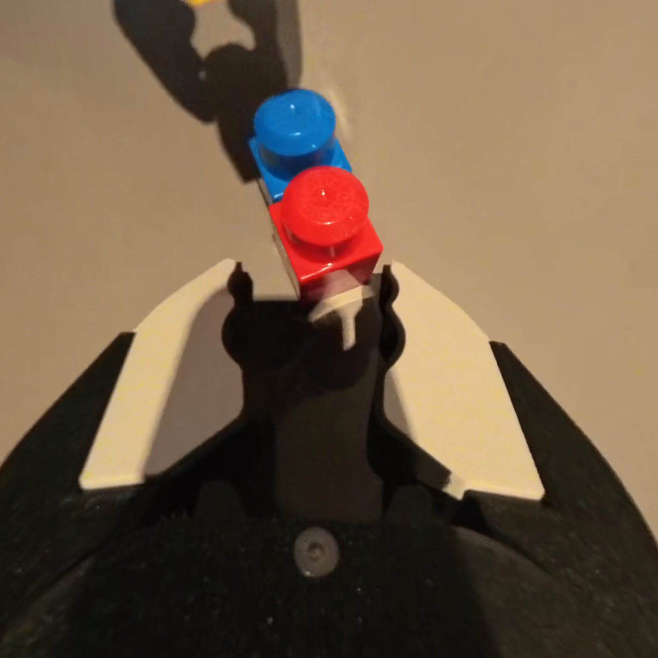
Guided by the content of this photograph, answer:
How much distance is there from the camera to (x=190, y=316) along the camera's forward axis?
0.09m

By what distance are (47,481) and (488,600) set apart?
0.213ft

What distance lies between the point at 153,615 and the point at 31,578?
0.02 m

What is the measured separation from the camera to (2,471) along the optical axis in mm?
61

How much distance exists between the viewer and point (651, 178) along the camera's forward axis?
0.17 meters

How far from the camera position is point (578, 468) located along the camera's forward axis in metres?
0.07

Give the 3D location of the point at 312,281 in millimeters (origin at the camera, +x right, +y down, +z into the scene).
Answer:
(-6, -17, 126)

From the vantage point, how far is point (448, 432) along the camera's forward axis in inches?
2.81

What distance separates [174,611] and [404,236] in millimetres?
151

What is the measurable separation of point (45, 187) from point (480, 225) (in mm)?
206

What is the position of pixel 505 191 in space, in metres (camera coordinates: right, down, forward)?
(0.081, -0.065, 0.172)

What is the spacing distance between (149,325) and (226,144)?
0.12m

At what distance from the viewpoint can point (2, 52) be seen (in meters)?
0.18

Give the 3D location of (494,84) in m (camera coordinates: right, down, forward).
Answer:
(0.084, -0.126, 0.182)

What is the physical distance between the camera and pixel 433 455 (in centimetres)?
6.8

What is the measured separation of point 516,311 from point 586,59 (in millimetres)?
144

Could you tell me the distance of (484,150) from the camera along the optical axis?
175mm

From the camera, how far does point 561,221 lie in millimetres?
170
